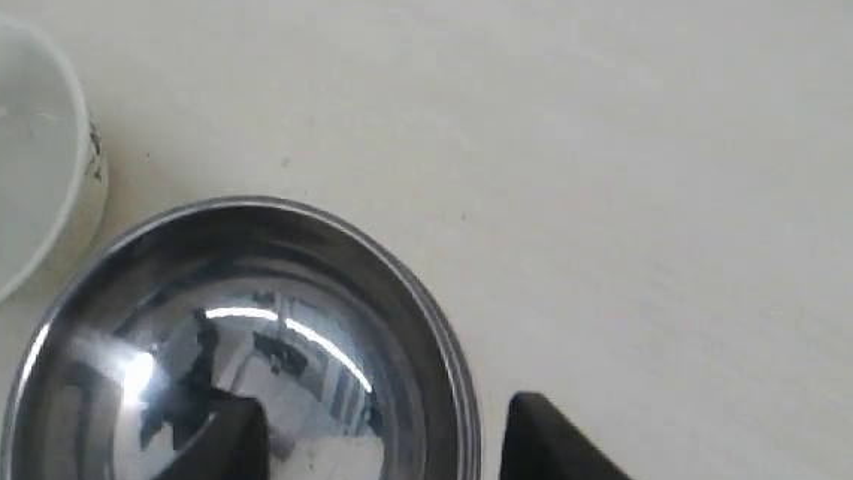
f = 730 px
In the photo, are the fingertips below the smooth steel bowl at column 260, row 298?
yes

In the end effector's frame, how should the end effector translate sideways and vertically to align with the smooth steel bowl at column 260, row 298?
left: 3.7 centimeters, down: 2.1 centimeters

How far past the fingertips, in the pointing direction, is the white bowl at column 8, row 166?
22.2 centimeters

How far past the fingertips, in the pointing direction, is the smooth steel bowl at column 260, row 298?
10.9 centimeters

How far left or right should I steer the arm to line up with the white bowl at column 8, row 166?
left: 16.4 centimeters

